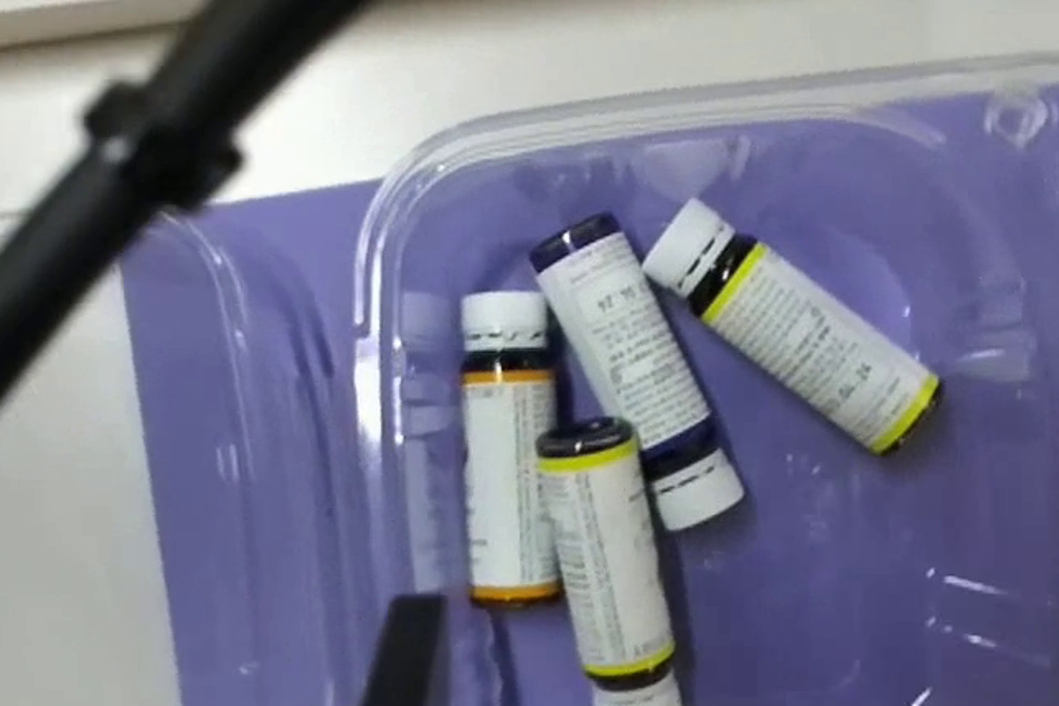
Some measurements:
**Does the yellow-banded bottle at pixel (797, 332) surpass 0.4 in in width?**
Yes

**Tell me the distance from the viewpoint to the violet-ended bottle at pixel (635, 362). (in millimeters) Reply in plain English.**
The distance between the lens and the violet-ended bottle at pixel (635, 362) is 291 mm.

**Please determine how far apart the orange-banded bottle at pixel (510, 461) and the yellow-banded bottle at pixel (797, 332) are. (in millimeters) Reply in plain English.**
In the real scene, the orange-banded bottle at pixel (510, 461) and the yellow-banded bottle at pixel (797, 332) are separated by 75 mm, point to point.

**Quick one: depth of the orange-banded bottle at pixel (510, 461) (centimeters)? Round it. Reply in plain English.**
Along the camera's viewing axis, the orange-banded bottle at pixel (510, 461) is 29 cm out.

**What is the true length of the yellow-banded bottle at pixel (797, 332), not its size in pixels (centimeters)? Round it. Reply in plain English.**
The true length of the yellow-banded bottle at pixel (797, 332), not its pixel size, is 8 cm.

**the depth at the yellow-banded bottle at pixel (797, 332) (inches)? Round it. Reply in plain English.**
The yellow-banded bottle at pixel (797, 332) appears at a camera distance of 11 in.

